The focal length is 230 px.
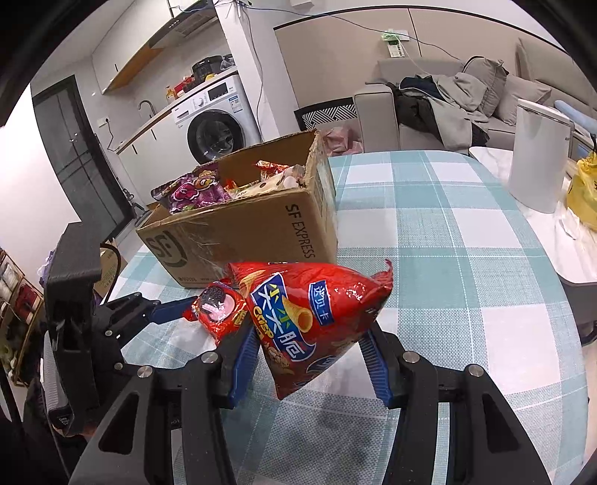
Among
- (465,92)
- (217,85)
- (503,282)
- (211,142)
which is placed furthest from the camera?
(211,142)

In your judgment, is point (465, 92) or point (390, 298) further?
point (465, 92)

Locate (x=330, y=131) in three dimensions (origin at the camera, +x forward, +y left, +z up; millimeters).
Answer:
(1929, -202, 1197)

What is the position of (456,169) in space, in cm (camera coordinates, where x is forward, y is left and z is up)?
(36.8, -29.9, 18.1)

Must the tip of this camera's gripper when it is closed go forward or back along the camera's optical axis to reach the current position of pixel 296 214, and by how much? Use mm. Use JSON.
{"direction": "forward", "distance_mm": 56}

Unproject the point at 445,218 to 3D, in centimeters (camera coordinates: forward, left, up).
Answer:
(27.9, -19.1, 5.6)

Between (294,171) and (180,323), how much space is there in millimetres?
245

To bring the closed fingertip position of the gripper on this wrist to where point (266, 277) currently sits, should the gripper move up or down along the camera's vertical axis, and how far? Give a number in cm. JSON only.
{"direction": "up", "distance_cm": 2.8}

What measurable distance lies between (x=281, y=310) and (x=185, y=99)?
2.201 metres

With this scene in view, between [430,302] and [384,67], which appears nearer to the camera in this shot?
[430,302]

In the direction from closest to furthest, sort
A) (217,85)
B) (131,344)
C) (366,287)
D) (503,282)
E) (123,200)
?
(366,287) → (503,282) → (131,344) → (217,85) → (123,200)

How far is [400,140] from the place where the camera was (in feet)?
3.841

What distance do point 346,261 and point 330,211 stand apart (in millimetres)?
62

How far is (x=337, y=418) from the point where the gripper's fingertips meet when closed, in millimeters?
97

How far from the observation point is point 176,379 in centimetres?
6.7

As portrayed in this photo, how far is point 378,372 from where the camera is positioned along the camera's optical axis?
0.078m

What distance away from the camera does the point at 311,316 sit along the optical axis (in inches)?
3.42

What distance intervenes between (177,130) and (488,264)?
236.3 centimetres

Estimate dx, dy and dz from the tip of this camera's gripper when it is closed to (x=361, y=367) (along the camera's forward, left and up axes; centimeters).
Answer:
(4.9, -4.4, -5.8)

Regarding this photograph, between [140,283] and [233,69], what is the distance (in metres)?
1.722

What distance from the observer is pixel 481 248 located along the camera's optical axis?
0.740 ft

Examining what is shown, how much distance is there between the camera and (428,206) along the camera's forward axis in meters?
0.307

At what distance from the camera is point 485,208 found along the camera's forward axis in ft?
0.889

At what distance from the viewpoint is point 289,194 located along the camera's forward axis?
173mm

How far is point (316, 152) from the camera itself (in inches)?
8.76

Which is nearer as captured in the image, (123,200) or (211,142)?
(211,142)

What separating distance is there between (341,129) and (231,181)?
1.891 meters
